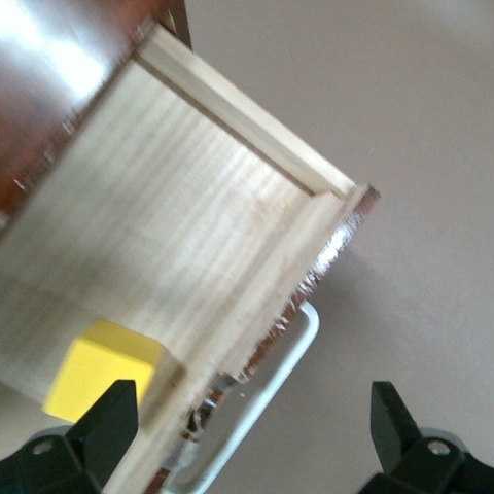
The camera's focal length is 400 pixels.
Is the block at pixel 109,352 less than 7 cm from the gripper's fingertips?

Nope.

